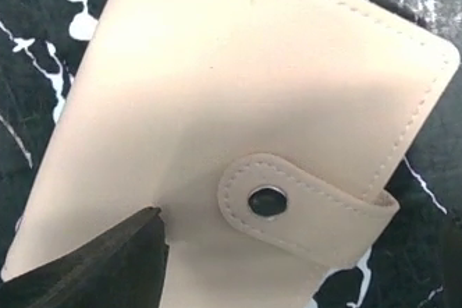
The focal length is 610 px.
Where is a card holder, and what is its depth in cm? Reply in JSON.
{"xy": [260, 87], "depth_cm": 13.8}
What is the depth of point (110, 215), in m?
0.149
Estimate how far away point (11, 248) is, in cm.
15.4
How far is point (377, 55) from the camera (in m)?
0.138
